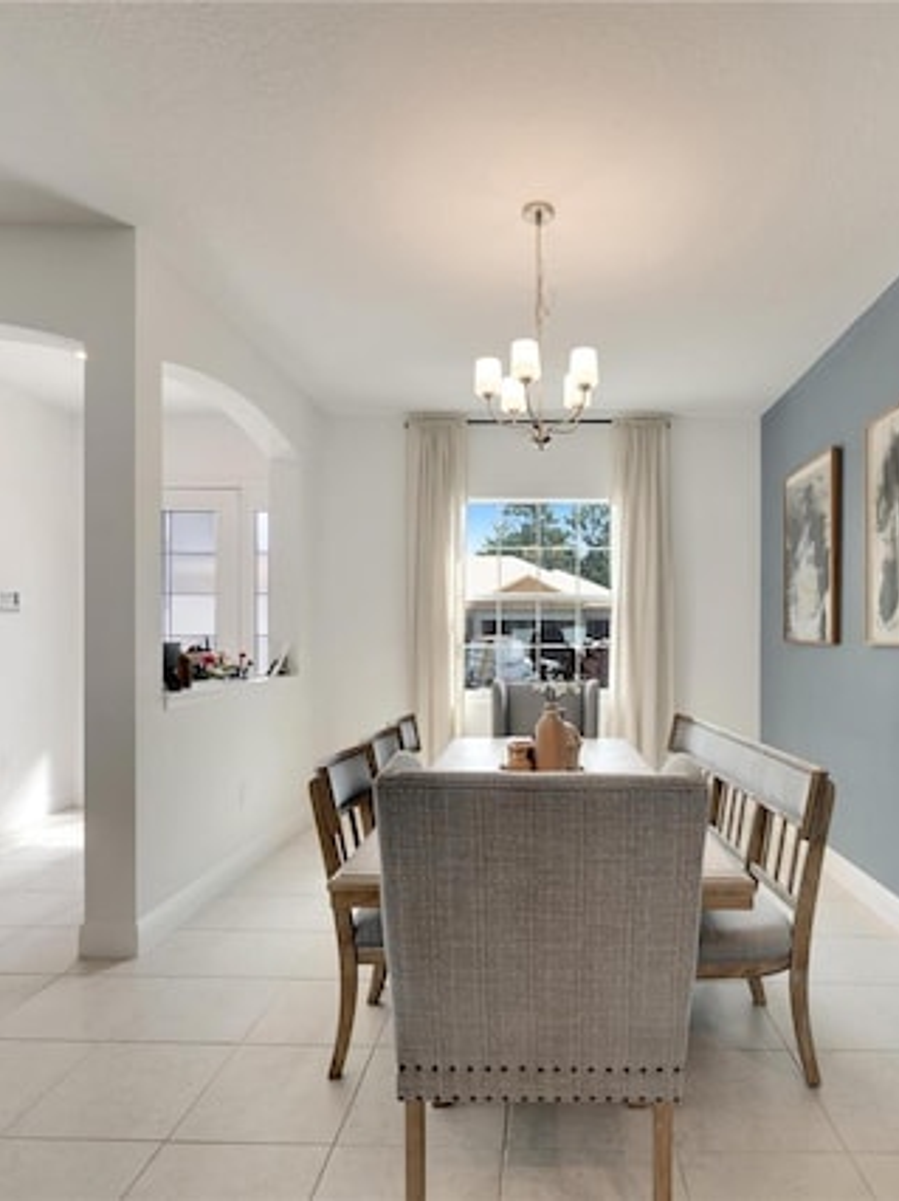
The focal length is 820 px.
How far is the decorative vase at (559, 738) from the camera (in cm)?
261.5
